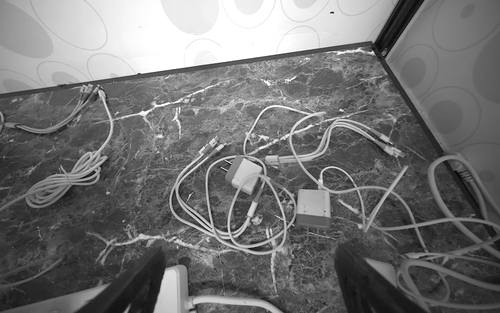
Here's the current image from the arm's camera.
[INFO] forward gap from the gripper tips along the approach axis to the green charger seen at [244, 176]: 15.3 cm
